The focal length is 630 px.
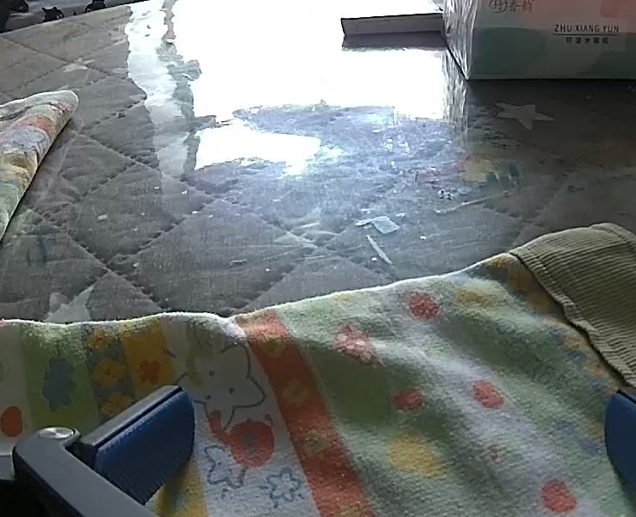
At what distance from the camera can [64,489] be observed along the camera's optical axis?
2.96 inches

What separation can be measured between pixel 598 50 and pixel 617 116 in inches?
1.66

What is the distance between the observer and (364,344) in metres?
0.167

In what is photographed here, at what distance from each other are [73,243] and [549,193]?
188 mm

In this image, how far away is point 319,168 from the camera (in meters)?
0.264

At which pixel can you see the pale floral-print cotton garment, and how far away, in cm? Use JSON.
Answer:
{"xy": [366, 422], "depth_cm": 15.4}

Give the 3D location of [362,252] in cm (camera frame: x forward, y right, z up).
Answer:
(21.7, 1.5, 0.2)

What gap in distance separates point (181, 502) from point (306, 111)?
0.697ft

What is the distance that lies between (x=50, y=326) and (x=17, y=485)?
0.105 meters

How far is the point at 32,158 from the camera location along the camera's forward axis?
27.8cm

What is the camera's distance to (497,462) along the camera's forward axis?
0.142 m

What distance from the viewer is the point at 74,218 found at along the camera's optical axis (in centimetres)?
25.2

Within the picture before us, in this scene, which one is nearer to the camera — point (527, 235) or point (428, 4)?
point (527, 235)

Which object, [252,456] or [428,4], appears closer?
[252,456]

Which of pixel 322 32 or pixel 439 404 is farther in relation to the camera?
pixel 322 32

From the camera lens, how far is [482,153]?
262 mm

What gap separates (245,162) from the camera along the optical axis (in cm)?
27.2

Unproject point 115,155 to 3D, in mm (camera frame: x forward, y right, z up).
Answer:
(291, -98, 48)
